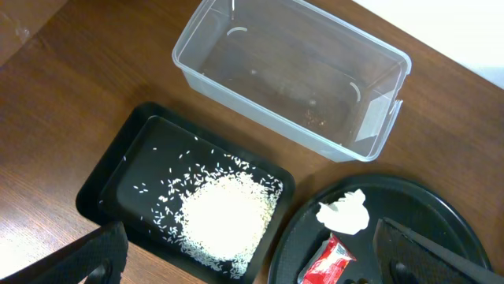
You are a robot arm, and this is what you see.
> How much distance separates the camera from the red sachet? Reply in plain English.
0.383 m or so.
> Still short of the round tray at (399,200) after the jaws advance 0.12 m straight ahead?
yes
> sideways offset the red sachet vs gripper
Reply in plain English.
About 0.113 m to the right, I think.
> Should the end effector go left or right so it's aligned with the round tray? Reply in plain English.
For the round tray, it's right.
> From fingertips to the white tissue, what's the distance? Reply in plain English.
roughly 0.324 m
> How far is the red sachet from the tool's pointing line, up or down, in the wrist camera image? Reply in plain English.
About 0.260 m down.
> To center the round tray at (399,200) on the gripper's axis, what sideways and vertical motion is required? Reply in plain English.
It's 0.249 m to the right and 0.206 m down in the gripper's frame.
